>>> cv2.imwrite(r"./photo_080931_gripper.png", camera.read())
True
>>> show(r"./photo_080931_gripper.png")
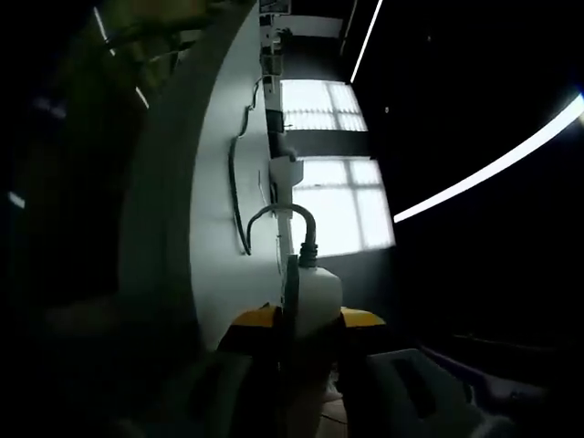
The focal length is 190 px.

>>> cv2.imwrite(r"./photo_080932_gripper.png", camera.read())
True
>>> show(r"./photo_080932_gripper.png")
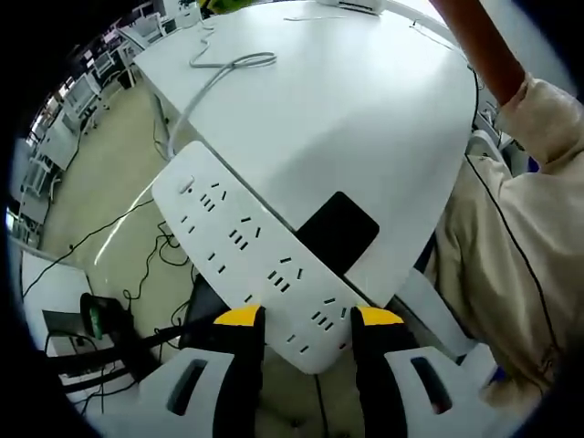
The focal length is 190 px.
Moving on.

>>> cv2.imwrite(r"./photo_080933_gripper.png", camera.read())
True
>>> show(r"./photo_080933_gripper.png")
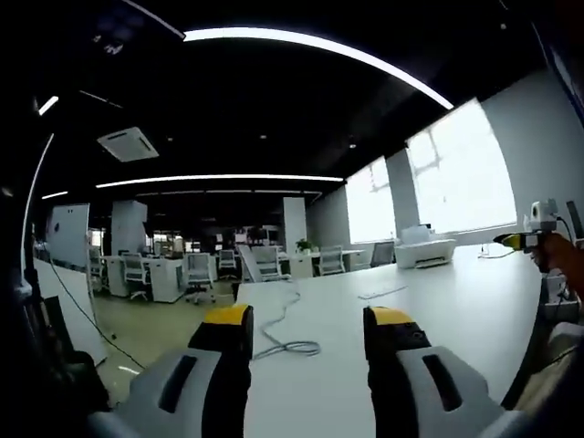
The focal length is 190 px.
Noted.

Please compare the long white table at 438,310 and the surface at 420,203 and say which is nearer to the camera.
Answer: The long white table at 438,310
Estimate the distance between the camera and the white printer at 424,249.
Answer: Around 3.6 feet
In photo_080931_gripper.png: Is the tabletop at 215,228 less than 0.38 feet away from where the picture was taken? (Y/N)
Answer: N
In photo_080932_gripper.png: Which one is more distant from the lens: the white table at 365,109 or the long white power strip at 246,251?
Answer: The white table
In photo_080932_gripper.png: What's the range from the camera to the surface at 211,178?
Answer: Around 0.5 feet
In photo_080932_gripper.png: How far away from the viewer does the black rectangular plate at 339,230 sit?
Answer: Around 0.5 feet
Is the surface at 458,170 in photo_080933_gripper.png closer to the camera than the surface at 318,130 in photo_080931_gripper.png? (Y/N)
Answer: Y
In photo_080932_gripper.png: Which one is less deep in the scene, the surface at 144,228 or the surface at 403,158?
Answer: The surface at 403,158
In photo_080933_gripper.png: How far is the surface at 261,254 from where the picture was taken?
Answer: Around 10.5 feet
